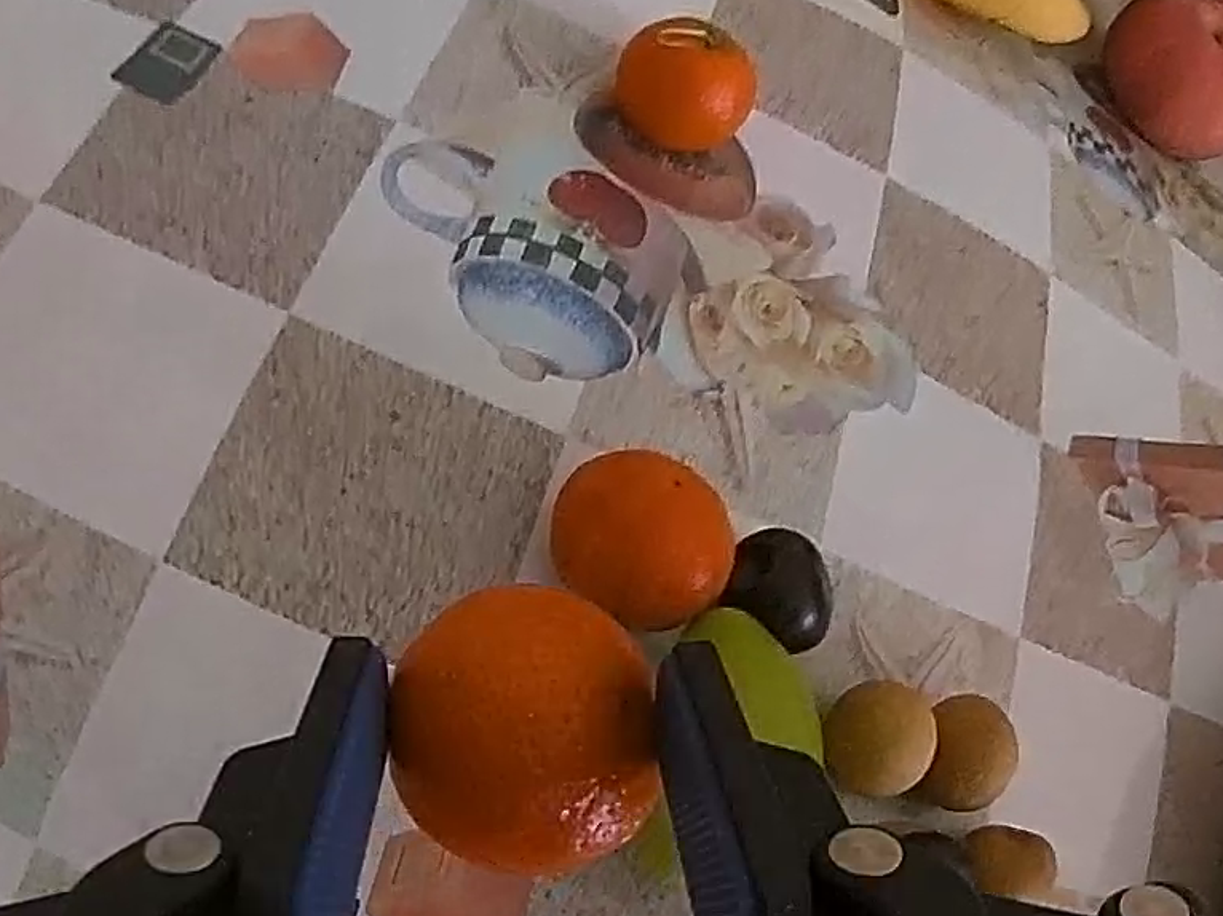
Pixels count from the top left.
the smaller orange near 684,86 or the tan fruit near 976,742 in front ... tan fruit
